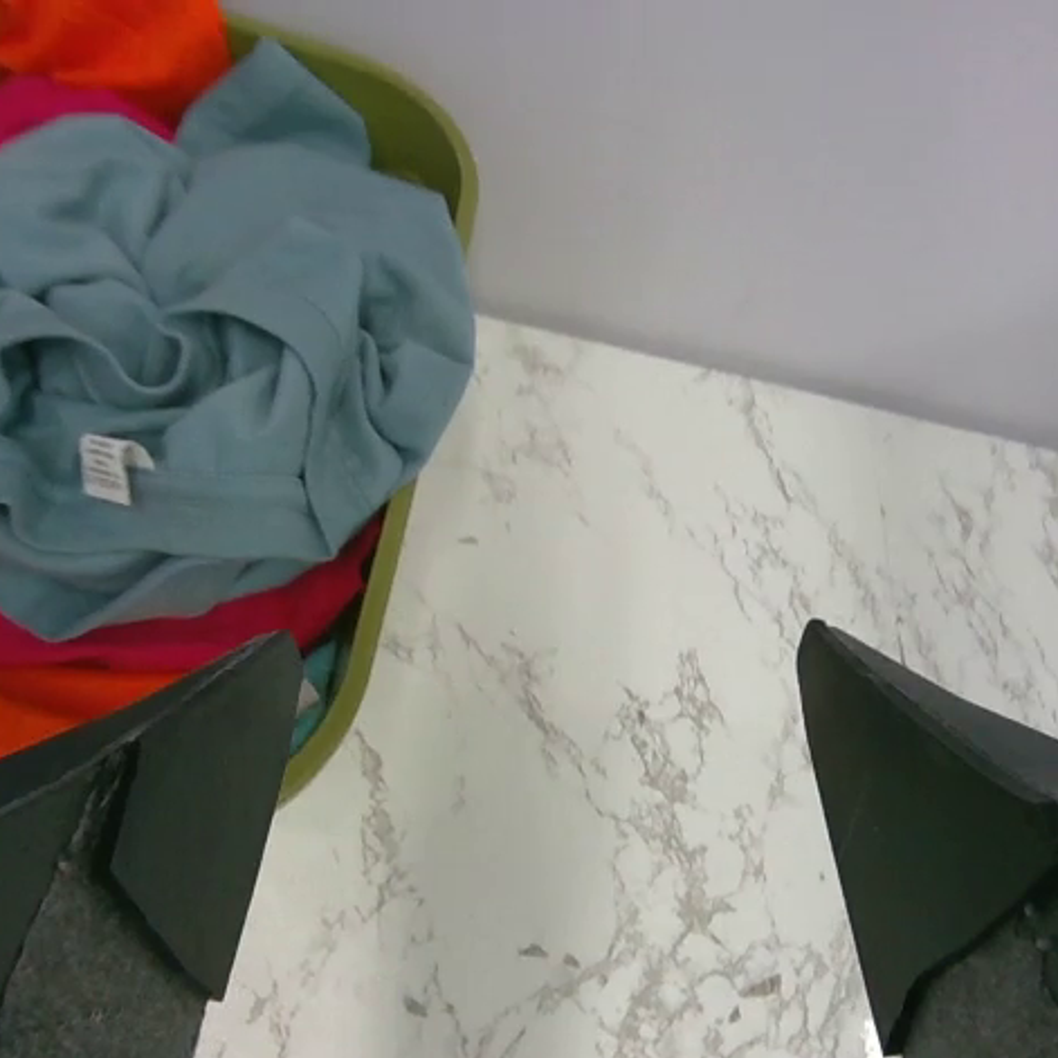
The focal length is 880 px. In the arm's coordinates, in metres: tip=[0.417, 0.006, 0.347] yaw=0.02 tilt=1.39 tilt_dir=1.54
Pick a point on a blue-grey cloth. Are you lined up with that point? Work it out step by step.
Blue-grey cloth: pixel (234, 302)
Where the gripper would land if lowered straight down: (373, 895)
Offset right in the picture ~ -0.082 m
Offset up in the picture ~ 0.165 m
Picture right, in the arm's axes = (cos(yaw), sin(yaw)) = (cos(0.02), sin(0.02)) = (1.000, 0.020)
Picture up, in the arm's axes = (-sin(yaw), cos(yaw)) = (-0.020, 1.000)
Move = offset right * picture right + offset up * picture up = -0.082 * (1.000, 0.020) + 0.165 * (-0.020, 1.000) = (-0.085, 0.163) m
New position = tip + move = (0.417, 0.006) + (-0.085, 0.163) = (0.332, 0.169) m
Distance to move = sqrt((-0.085)**2 + 0.163**2) = 0.184 m
Lined up (within 0.02 m)? 0.184 >= 0.02, so no
